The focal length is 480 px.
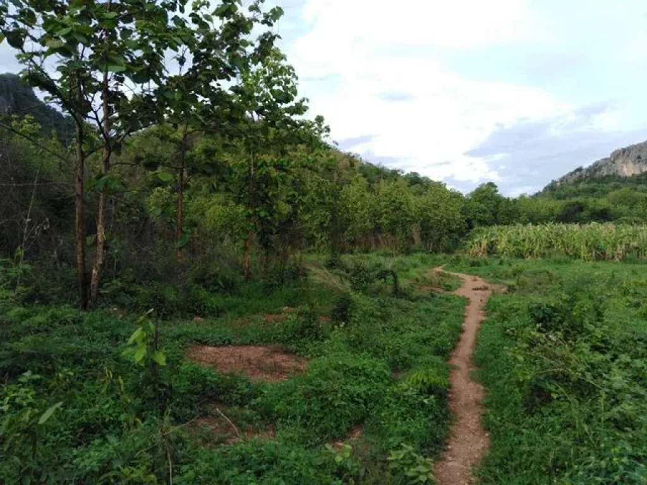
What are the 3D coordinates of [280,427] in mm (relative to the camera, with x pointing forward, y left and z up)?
(4801, 430, -1842)

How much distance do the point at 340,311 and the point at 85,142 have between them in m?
5.05

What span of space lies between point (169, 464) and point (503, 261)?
22591mm

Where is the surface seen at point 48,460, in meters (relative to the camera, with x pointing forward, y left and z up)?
(3.32, 1.89, -1.50)

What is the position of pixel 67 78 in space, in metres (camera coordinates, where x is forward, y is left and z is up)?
(6.95, 3.68, 2.36)

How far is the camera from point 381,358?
275 inches

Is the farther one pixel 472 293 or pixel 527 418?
pixel 472 293

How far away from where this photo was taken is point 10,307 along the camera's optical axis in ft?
18.1

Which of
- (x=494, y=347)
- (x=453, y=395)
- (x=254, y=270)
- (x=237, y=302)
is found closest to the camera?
(x=453, y=395)

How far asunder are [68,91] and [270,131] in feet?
10.6

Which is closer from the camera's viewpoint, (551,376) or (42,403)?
(42,403)

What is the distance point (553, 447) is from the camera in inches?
162

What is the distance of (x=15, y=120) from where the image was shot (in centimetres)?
1013

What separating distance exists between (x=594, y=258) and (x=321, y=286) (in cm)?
1982

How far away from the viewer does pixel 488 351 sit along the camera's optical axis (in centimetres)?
780

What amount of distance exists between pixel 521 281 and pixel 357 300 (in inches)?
314

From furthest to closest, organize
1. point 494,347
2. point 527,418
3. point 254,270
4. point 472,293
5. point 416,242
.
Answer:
point 416,242 > point 472,293 > point 254,270 > point 494,347 > point 527,418

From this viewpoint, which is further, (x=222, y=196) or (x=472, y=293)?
(x=472, y=293)

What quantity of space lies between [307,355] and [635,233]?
25.1 m

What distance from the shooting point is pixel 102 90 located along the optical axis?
7188mm

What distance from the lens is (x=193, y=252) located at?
12109mm

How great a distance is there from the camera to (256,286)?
10.9m

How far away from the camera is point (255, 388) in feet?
18.4
